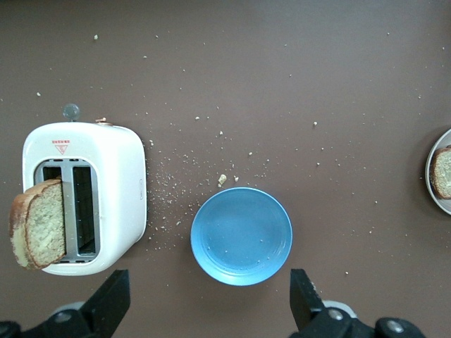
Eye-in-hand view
Please check if the blue plate seen at [242, 236]'s width goes beyond 90 millimeters. Reply YES or NO. Answer: YES
I want to know how far the slice seen at [39, 222] is from the camera. [mm] Answer: 339 millimeters
From this vantage point, how far off is the blue plate seen at [242, 236]? [mm] Answer: 548 millimeters
